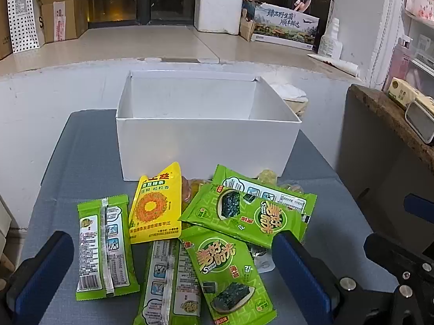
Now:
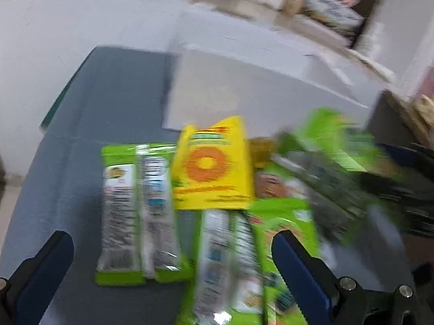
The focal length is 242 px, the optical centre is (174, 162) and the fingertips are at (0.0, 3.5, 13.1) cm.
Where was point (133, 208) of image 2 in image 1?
[97, 246]
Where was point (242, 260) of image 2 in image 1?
[180, 276]
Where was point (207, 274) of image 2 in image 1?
[154, 288]
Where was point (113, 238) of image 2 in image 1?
[85, 268]
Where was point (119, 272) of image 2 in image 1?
[90, 291]
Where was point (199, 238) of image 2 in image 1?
[148, 262]
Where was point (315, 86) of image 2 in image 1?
[247, 120]
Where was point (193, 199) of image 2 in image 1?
[140, 235]
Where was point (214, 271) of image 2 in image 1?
[159, 286]
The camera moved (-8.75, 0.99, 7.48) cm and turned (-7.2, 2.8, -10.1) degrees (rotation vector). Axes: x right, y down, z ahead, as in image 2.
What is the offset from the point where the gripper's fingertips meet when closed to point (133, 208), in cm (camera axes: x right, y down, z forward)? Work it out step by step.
Match in image 1: (97, 246)
Lens distortion: too large to triangulate
Depth ≈ 21.1 cm
Right of the camera ≈ -3.7 cm
Down from the camera ≈ 4.1 cm
Offset = (right, down, depth) − fingertips = (-3.7, 4.1, 21.1) − (0.0, 3.5, 13.1) = (-3.7, 0.6, 8.0) cm
Would the fingertips close on that exact spot? no
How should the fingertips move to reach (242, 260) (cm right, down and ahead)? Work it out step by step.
Match in image 1: (180, 276)
Lens distortion: too large to triangulate
Depth ≈ 19.7 cm
Right of the camera ≈ 6.1 cm
Down from the camera ≈ 8.8 cm
Offset = (right, down, depth) − fingertips = (6.1, 8.8, 19.7) − (0.0, 3.5, 13.1) = (6.1, 5.3, 6.6) cm
Would the fingertips close on that exact spot? no
